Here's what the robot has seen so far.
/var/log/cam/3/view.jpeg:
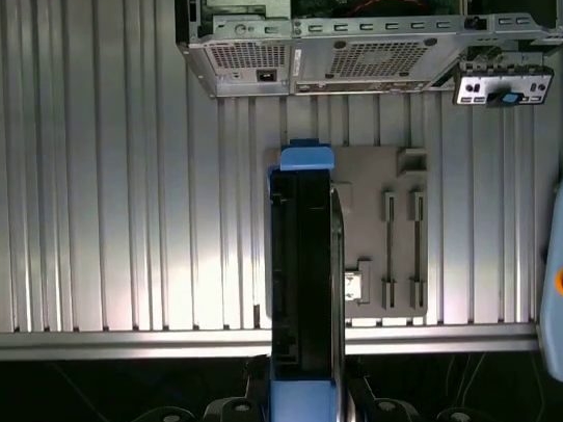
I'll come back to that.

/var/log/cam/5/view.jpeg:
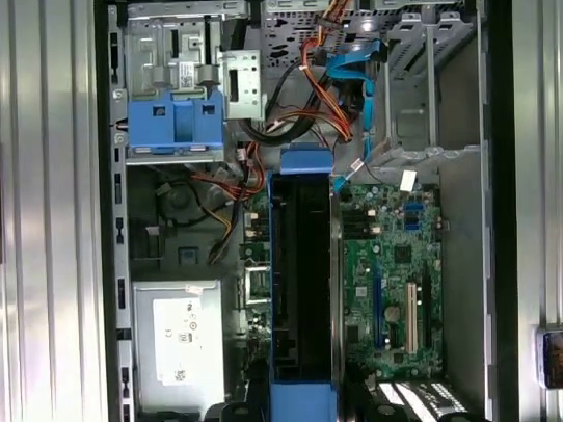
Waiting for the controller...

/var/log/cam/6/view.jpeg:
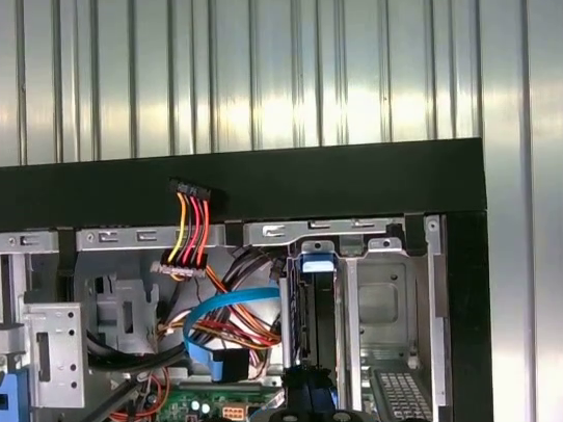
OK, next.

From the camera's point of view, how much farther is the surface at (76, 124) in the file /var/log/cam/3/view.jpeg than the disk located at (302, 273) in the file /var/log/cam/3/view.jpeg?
39.9 centimeters more distance.
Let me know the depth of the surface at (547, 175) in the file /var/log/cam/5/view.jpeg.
Approximately 52.8 centimeters.
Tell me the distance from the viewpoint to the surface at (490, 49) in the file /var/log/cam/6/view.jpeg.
Somewhere near 36.8 centimeters.
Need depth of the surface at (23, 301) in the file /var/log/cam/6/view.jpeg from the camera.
The surface at (23, 301) in the file /var/log/cam/6/view.jpeg sits about 23.5 centimeters away.
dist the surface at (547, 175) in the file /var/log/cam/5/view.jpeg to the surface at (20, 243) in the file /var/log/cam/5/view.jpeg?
They're about 68.6 centimeters apart.
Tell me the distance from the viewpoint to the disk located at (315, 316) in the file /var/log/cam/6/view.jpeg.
22.4 centimeters, roughly.
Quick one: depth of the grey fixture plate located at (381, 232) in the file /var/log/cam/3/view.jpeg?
Approximately 52.0 centimeters.
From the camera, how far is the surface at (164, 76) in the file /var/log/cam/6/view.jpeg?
I'd estimate 40.0 centimeters.
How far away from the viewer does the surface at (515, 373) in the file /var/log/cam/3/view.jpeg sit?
Depth: 136.0 centimeters.
